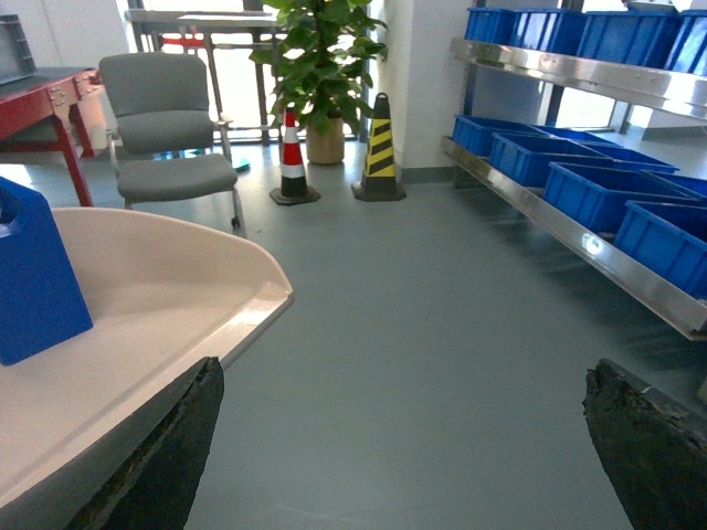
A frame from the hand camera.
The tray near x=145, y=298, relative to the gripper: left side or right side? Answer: left
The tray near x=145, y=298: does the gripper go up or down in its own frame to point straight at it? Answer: down
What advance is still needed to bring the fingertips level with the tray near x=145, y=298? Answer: 15.7 cm
